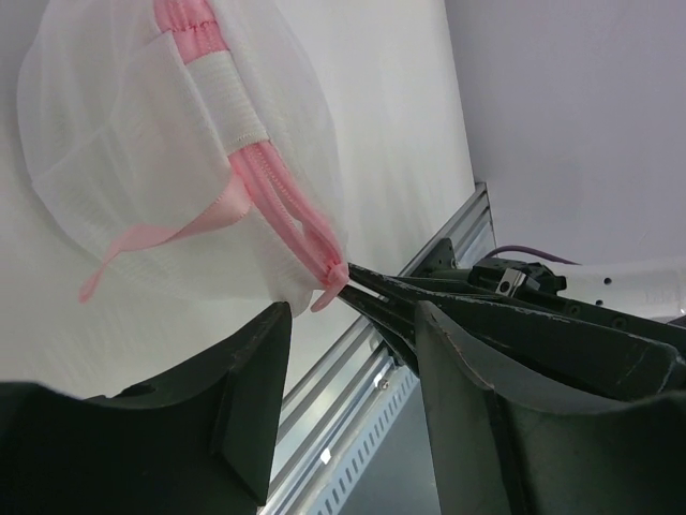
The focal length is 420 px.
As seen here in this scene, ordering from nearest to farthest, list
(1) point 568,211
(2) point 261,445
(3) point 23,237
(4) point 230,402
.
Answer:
(4) point 230,402, (2) point 261,445, (3) point 23,237, (1) point 568,211

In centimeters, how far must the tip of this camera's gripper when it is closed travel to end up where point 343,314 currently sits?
23.6

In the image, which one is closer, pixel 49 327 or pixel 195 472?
pixel 195 472

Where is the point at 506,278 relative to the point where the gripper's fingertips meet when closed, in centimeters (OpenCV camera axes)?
(8.1, -0.9, 6.7)

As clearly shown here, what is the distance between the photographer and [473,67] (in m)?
0.641

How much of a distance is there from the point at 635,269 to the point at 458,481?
15.51 inches

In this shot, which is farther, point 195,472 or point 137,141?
point 137,141

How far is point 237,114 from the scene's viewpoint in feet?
0.378

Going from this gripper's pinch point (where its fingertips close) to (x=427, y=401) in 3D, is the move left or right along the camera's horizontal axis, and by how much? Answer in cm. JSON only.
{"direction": "right", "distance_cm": 2.3}

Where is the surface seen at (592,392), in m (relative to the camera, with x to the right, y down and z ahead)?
(0.077, 0.042, 0.132)

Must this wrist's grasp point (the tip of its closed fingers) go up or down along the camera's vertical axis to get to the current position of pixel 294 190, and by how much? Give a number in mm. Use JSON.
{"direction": "up", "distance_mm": 40}

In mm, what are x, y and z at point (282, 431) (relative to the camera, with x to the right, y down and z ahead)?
(-50, 131, 316)

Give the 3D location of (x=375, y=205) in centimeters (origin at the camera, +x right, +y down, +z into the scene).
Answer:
(2.8, -5.4, 43.0)

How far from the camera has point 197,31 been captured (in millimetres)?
111

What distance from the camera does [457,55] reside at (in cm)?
64.3

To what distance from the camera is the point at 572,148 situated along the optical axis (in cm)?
63.0

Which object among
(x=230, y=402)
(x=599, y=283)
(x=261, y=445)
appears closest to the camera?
(x=230, y=402)

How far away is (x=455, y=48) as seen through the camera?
0.636 metres

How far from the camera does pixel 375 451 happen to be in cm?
41.8

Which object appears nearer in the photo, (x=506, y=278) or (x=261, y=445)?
(x=261, y=445)

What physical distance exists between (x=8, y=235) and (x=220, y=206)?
12.7cm

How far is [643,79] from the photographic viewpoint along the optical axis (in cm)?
55.6

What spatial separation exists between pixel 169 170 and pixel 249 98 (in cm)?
3.1

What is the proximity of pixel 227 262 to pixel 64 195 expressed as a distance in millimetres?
92

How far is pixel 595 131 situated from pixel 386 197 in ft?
1.236

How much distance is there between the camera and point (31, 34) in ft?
0.608
